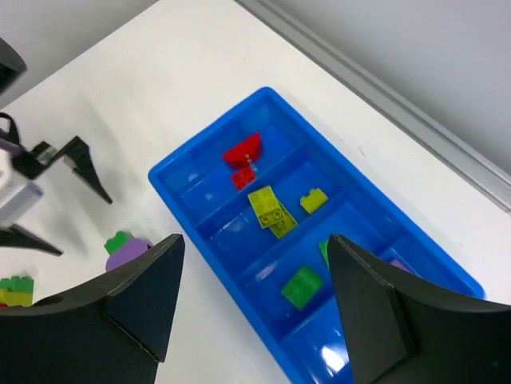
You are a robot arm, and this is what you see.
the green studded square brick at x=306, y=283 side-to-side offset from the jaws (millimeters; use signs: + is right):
58
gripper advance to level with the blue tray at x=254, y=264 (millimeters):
96
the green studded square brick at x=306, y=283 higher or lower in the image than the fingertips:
lower
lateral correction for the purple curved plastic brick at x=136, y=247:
left
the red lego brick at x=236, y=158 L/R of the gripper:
left
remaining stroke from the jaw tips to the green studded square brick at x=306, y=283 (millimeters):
87
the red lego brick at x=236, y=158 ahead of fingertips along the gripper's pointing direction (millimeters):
247
